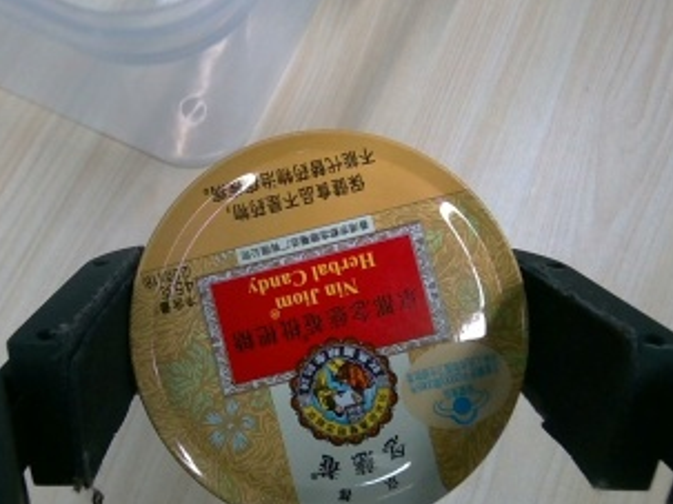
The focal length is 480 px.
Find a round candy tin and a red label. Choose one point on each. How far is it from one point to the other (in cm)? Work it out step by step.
Round candy tin: pixel (327, 329), depth ≈ 8.0 cm
Red label: pixel (347, 294), depth ≈ 8.0 cm
Gap in the image plane ≈ 0.7 cm
Depth gap = 8.0 - 8.0 = 0.0 cm
Straight-line distance = √(gap in the image plane² + depth gap²) = √(0.7² + 0.0²) = 0.7 cm
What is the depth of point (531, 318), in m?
0.088
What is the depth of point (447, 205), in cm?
8.2
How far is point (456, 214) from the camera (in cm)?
8.1
